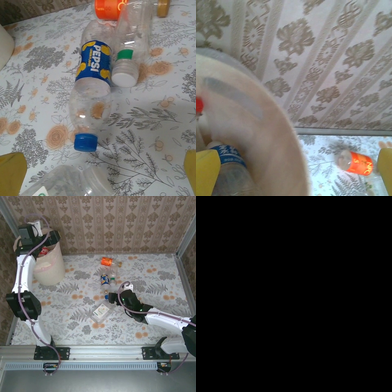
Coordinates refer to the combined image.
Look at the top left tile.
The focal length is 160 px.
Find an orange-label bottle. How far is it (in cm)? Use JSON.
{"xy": [110, 6], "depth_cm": 32.6}
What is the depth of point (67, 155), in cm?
24.2
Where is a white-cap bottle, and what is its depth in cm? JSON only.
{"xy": [128, 53], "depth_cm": 24.2}
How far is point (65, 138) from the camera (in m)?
0.259
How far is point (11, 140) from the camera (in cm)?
29.4
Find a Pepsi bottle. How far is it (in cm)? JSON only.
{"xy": [90, 90], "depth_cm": 21.4}
